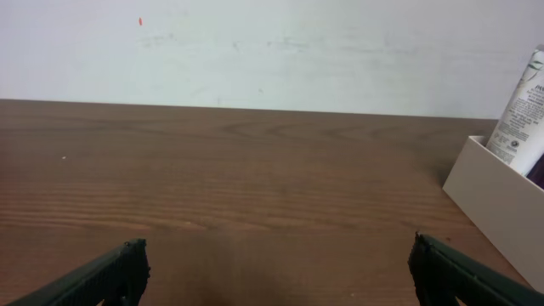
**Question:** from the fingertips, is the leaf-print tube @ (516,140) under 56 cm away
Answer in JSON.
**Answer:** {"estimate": true}

